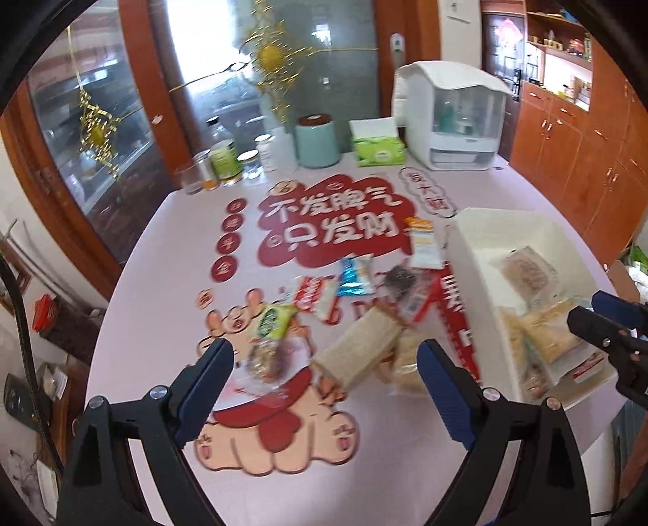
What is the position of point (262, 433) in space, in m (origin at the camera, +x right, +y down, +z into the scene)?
(-0.070, 0.187, 0.243)

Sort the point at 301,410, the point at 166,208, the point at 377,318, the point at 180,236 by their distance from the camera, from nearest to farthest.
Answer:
the point at 301,410 < the point at 377,318 < the point at 180,236 < the point at 166,208

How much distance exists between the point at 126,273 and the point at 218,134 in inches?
16.37

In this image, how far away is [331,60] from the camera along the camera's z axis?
48.5 centimetres

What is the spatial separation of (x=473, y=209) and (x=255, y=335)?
0.38m

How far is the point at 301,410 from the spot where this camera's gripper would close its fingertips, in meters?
0.18

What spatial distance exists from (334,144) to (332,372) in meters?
0.55

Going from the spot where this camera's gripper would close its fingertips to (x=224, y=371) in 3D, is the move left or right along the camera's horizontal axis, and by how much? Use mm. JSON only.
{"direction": "left", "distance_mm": 42}

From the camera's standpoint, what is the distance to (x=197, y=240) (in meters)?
0.48

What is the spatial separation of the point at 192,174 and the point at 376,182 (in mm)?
502

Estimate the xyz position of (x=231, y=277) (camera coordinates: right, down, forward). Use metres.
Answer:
(-0.155, 0.005, 0.405)

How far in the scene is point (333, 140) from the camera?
581 mm

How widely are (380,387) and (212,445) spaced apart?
22.2 cm

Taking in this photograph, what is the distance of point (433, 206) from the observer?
1.549 feet

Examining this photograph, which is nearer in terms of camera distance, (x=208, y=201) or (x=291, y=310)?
(x=291, y=310)

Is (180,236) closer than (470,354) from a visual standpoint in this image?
No

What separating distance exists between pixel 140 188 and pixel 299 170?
4.986 feet

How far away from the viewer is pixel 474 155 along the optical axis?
53.2 cm

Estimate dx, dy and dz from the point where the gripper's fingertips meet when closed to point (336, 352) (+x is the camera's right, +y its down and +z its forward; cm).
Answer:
(1.8, 6.0, 16.0)

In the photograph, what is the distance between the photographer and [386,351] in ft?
0.95

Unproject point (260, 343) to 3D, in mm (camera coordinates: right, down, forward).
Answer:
(-75, 85, 289)

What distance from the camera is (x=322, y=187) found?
21.77 inches

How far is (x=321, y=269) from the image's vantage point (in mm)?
395

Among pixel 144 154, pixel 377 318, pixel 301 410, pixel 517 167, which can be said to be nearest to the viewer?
pixel 301 410

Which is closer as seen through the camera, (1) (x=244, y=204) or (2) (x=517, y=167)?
(1) (x=244, y=204)

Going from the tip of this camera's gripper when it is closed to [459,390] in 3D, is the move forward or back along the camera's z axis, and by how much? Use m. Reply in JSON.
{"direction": "back", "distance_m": 0.061}

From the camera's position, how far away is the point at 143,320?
1.196ft
